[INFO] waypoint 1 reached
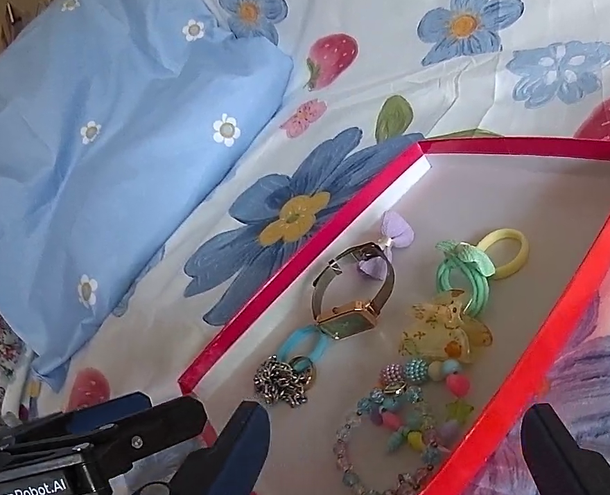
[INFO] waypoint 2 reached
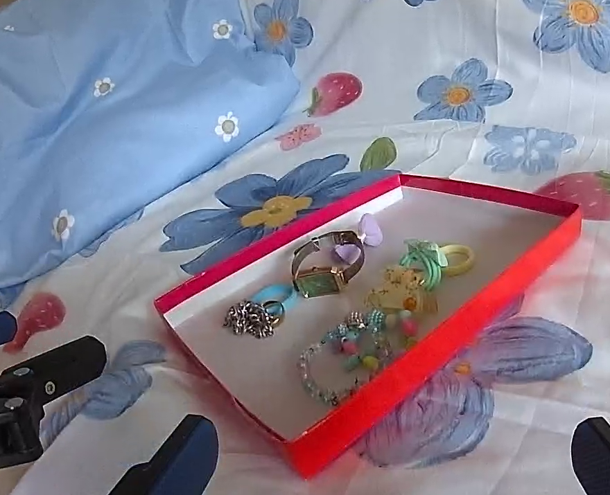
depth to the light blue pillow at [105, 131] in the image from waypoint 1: 724 millimetres
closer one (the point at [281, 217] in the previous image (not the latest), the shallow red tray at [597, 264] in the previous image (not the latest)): the shallow red tray at [597, 264] in the previous image (not the latest)
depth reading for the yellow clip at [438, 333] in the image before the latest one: 193 millimetres
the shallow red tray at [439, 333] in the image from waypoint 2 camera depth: 205 millimetres
